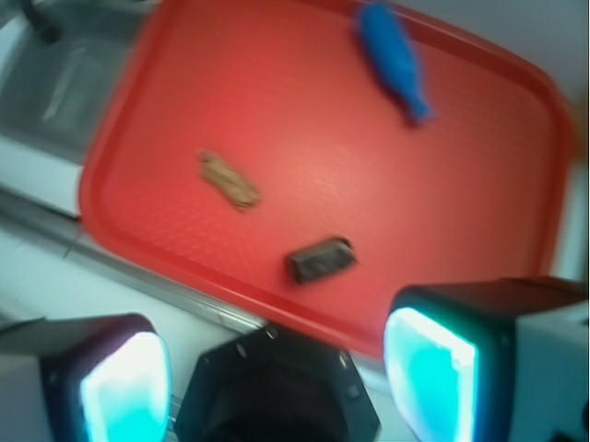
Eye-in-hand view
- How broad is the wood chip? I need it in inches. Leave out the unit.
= 0.9
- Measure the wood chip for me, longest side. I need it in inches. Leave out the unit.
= 2.5
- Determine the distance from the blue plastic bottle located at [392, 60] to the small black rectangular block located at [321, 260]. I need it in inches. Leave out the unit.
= 7.1
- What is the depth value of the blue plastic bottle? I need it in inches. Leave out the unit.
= 9.9
